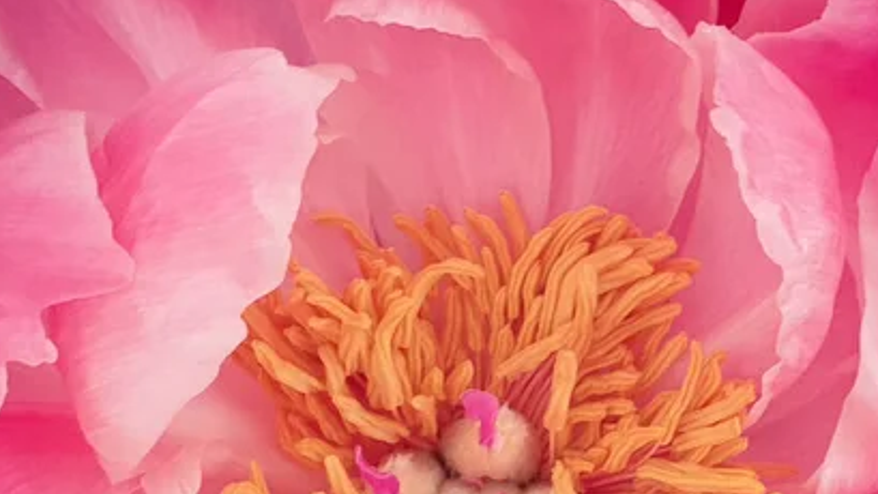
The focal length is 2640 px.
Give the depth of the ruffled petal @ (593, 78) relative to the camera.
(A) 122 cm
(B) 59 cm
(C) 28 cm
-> C
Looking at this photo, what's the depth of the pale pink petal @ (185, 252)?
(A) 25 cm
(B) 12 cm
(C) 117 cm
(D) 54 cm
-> A
